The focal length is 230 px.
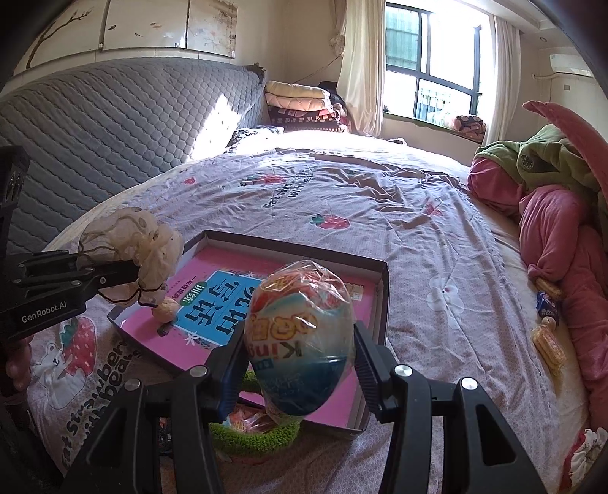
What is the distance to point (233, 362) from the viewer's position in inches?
3.31

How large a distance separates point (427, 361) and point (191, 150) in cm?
117.9

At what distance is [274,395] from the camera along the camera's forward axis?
0.287 feet

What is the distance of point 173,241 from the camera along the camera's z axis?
0.507 feet

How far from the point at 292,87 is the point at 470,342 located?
1.961 m

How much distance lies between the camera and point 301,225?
441mm

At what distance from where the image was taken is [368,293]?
0.292m

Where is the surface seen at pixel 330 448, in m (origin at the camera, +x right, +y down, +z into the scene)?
(0.024, 0.152, 0.150)

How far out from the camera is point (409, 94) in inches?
91.15

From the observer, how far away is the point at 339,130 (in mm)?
1634

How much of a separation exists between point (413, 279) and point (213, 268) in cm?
30.2

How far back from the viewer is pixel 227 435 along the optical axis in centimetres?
10.9

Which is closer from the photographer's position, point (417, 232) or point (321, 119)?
point (417, 232)

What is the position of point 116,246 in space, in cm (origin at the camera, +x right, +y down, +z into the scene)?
(-13.4, -1.4, 12.9)

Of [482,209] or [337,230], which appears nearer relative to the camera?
[337,230]

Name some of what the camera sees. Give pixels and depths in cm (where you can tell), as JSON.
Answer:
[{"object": "grey headboard", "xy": [113, 113]}, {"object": "wrapped egg-shaped toy", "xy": [300, 338], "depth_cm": 8.6}, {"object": "small round nut", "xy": [165, 309]}, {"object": "mesh bag", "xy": [129, 250]}]

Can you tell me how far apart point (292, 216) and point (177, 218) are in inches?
9.79

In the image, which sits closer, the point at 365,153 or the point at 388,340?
the point at 388,340
